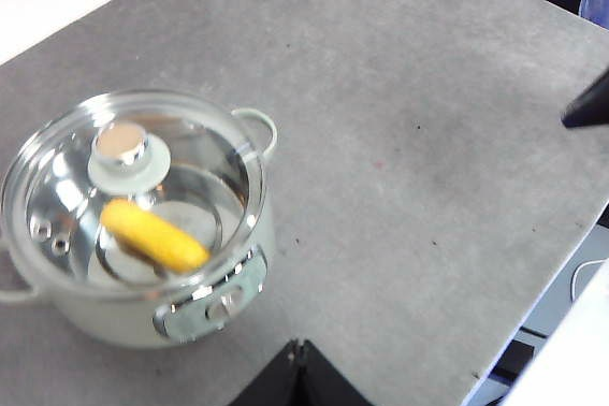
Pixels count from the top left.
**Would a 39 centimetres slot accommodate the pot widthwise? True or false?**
true

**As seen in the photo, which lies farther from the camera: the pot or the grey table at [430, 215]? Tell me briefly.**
The grey table lies farther out.

